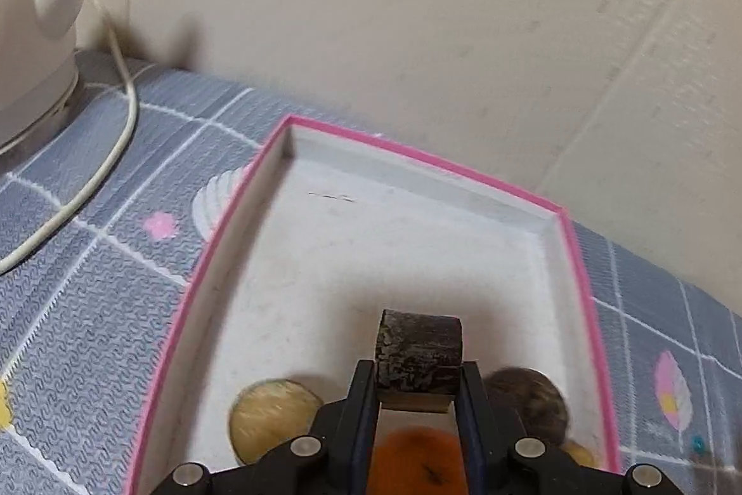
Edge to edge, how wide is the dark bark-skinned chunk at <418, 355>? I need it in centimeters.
Around 2.5 centimeters.
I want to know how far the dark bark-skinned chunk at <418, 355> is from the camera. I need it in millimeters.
Around 109 millimeters.
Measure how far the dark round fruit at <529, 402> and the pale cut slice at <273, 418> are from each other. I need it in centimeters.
Around 10.2 centimeters.
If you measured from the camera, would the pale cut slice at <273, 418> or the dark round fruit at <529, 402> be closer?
The pale cut slice.
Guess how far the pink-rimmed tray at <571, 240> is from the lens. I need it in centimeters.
Around 23.5 centimeters.
